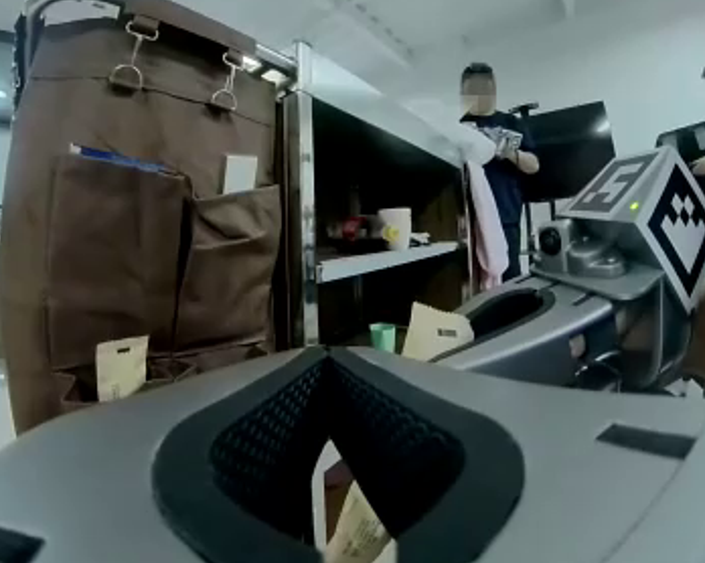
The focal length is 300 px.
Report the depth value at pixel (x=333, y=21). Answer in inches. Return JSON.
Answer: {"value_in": 93.9}
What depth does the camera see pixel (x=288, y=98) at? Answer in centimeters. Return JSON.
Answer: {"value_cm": 34.1}
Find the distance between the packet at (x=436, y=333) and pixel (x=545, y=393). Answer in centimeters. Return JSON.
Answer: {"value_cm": 9.2}
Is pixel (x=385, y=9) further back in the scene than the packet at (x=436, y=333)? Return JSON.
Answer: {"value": true}
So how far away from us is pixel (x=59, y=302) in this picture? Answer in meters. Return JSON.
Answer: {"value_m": 0.192}
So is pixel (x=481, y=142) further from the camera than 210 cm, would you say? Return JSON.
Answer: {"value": false}
